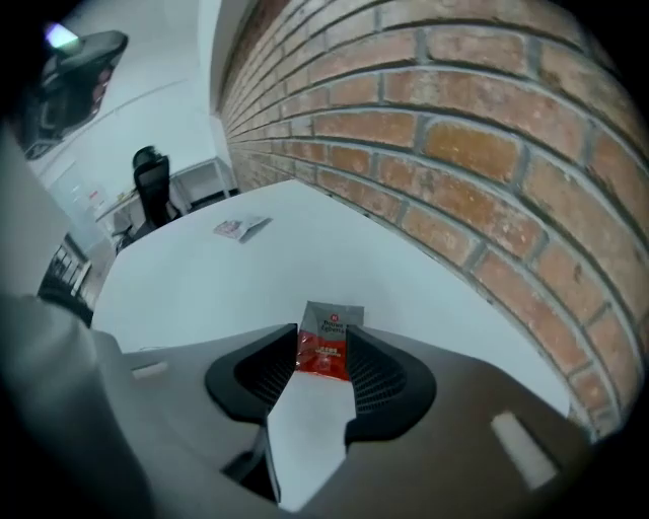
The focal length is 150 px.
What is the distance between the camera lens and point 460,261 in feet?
0.541

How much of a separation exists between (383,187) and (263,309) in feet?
0.804

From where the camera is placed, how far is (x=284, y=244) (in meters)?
0.230

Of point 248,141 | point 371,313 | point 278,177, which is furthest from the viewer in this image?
point 248,141

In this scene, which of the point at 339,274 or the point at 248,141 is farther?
the point at 248,141

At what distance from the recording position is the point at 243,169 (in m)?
1.239

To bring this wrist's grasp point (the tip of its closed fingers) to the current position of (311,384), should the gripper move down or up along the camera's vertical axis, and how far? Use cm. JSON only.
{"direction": "down", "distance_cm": 5.4}

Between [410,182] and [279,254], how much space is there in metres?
0.212

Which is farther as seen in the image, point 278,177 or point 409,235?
point 278,177

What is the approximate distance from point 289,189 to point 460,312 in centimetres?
44.5

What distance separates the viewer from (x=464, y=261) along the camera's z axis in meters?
0.160

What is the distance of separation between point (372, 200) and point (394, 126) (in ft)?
0.408

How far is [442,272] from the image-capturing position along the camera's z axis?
18.5 cm

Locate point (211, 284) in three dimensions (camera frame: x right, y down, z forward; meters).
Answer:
(-0.150, 0.038, 0.176)

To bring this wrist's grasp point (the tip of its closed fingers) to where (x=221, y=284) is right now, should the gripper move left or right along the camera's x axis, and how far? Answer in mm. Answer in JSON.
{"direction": "left", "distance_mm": 126}

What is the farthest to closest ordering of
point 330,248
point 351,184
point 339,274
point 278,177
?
point 278,177 > point 351,184 > point 330,248 > point 339,274

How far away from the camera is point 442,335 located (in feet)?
0.416

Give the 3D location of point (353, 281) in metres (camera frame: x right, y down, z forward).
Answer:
(0.036, 0.031, 0.182)

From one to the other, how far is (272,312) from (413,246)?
22.2 cm

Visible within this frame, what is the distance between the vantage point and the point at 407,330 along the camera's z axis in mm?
135

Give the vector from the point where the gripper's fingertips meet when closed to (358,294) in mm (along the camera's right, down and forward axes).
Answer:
(46, -9, 62)

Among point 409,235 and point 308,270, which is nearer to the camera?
point 308,270

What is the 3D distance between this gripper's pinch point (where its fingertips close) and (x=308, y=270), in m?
0.096

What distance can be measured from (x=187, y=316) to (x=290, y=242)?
6.84 inches

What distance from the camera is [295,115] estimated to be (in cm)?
31.0

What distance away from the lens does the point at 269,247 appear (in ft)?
0.743

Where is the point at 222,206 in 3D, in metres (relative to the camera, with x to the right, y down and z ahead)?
(-0.261, -0.129, 0.343)
